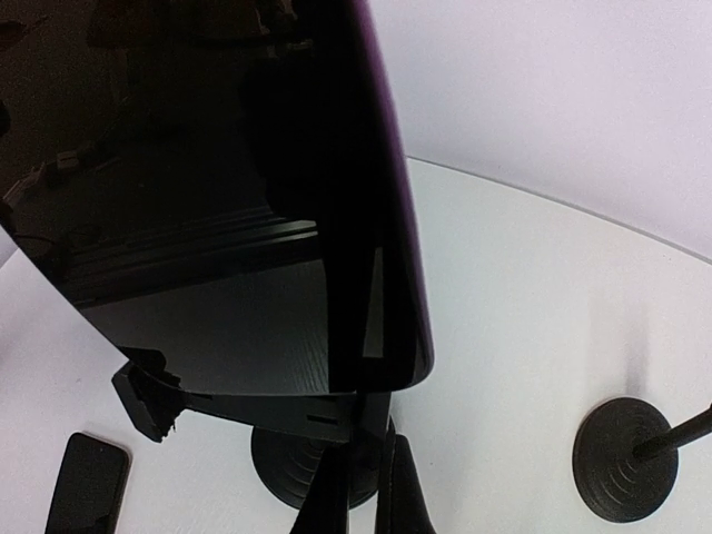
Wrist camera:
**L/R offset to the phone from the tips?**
224 mm left.

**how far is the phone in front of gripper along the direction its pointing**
About 56 mm.

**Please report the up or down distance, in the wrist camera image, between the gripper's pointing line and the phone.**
197 mm down.

